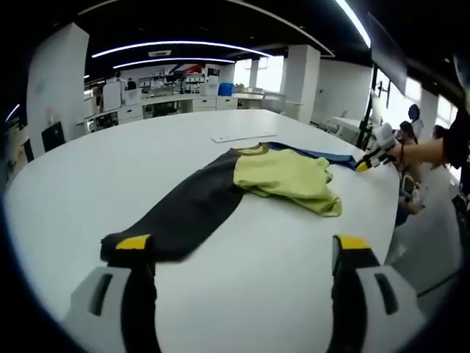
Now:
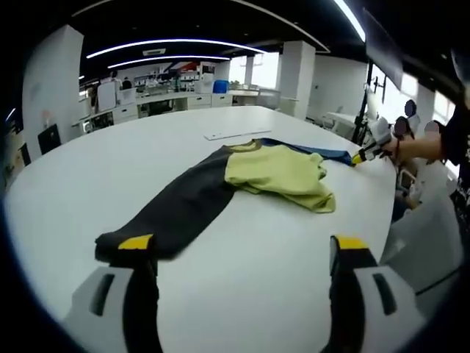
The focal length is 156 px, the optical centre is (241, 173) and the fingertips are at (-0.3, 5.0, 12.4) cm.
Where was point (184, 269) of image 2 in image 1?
[192, 271]
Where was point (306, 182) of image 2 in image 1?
[314, 186]
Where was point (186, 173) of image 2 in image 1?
[195, 175]
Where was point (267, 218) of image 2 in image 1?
[276, 222]
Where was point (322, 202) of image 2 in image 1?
[329, 206]
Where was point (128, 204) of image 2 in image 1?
[134, 204]
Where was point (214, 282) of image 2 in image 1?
[223, 283]
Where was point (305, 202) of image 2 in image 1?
[313, 205]
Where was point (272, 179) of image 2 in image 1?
[281, 183]
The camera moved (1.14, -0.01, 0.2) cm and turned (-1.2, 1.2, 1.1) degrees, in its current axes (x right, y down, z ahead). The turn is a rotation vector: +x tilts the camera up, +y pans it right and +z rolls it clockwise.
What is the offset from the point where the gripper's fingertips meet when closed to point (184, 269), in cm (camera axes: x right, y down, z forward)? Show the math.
Match in image 1: (192, 271)
Lens distortion: too large to triangulate
Depth by eye ≈ 16.2 cm
Right of the camera ≈ -7.4 cm
Down from the camera ≈ 12.4 cm
Offset = (right, down, depth) - fingertips = (-7.4, 12.4, 16.2) - (-0.3, 5.0, 12.4) = (-7.1, 7.4, 3.8) cm
Would the fingertips close on that exact spot? no
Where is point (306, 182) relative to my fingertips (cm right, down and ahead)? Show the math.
Match in image 1: (314, 186)
Lens distortion: small
Corrected for the turn = (314, 186) rotated by (1.2, -1.2, -1.1) degrees = (310, 181)
Shift in x = 310 - 306 = 4 px, too small to triangulate
Depth by eye ≈ 28.4 cm
Right of the camera ≈ 12.6 cm
Down from the camera ≈ 1.8 cm
Offset = (right, down, depth) - fingertips = (12.6, 1.8, 28.4) - (-0.3, 5.0, 12.4) = (12.9, -3.2, 16.0) cm
Would the fingertips close on that exact spot? no
